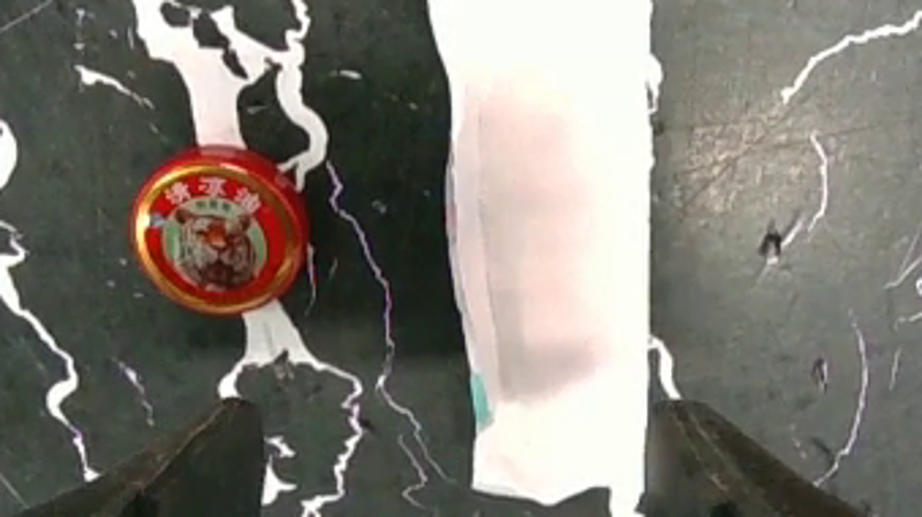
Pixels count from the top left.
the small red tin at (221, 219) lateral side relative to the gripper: Left.
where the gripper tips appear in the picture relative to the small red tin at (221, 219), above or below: Below.
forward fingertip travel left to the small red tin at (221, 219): 2.8 centimeters.
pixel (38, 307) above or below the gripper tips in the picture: Above.
